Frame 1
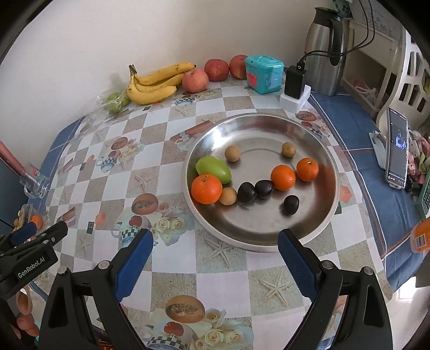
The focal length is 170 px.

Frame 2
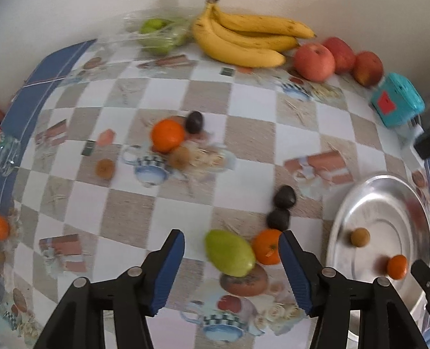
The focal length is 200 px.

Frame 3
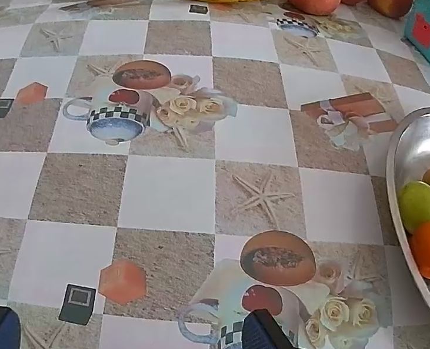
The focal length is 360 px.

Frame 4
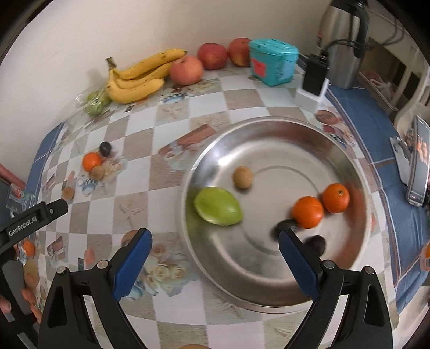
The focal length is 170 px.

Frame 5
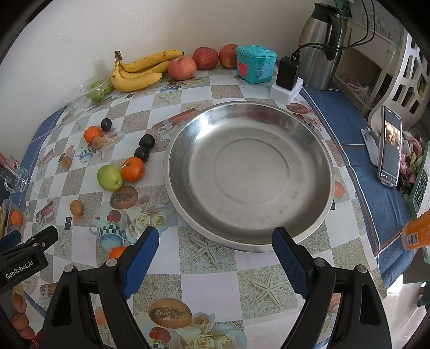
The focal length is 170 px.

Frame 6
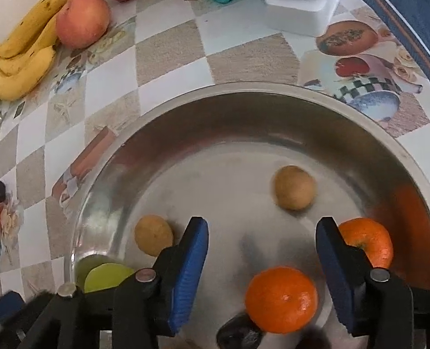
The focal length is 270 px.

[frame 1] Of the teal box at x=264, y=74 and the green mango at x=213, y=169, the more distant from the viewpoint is the teal box.
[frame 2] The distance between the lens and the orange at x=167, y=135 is 21.8 cm.
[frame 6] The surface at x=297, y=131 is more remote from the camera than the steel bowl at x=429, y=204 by 5.5 cm.
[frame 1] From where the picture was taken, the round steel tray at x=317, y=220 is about 18.2 cm away.
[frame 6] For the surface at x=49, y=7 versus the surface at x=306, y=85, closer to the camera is the surface at x=306, y=85.
